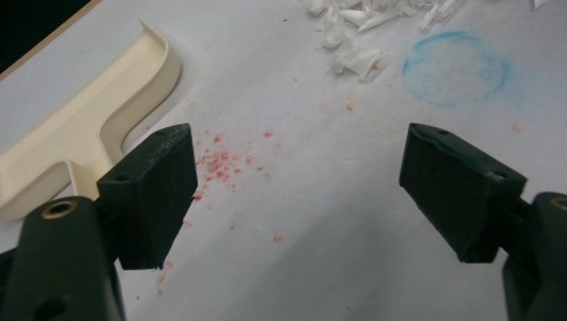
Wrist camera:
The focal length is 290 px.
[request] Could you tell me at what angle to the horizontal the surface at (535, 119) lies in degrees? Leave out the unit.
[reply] 0
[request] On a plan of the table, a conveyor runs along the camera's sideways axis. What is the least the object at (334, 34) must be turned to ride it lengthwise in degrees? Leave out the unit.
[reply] 83
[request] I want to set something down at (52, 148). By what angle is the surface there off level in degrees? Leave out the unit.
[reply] 0
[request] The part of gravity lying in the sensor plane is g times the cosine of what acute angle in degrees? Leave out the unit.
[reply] 55
